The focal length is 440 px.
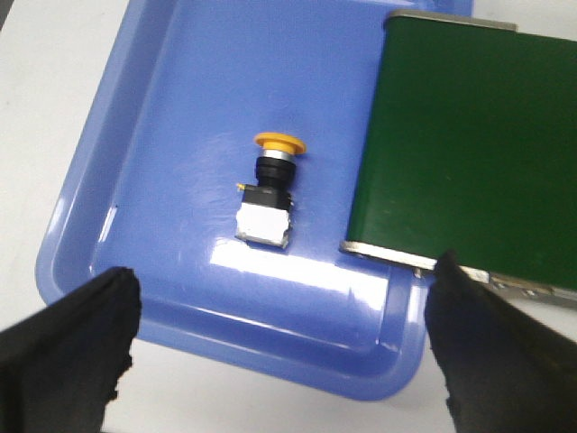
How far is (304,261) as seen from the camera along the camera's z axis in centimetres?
31.8

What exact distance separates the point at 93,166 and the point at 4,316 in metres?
0.13

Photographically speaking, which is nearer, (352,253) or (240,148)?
(352,253)

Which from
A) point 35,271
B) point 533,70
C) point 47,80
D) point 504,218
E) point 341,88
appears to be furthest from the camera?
point 47,80

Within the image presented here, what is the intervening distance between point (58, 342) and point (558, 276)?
24.4cm

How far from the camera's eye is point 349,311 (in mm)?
307

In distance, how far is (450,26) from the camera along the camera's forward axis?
0.28 m

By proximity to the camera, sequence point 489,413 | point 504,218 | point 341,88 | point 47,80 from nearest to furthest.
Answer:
point 489,413, point 504,218, point 341,88, point 47,80

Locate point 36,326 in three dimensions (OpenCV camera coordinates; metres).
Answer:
(-0.043, 0.022, 0.076)

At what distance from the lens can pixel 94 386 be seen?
0.295 feet

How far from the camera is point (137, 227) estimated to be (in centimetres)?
33.7

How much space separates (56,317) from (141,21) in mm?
331

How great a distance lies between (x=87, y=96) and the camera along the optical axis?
1.205 feet

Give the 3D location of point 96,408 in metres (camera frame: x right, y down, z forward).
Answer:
(-0.040, 0.044, 0.093)

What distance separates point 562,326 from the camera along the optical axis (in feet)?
0.98

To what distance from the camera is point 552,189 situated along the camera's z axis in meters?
0.25

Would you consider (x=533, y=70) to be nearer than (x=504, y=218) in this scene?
No

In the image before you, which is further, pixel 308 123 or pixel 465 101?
pixel 308 123

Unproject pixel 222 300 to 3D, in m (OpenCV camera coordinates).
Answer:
(-0.048, 0.075, 0.317)

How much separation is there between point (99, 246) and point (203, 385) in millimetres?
128

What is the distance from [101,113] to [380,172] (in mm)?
213

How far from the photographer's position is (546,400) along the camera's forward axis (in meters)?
0.07

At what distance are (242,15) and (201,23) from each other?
3.6cm
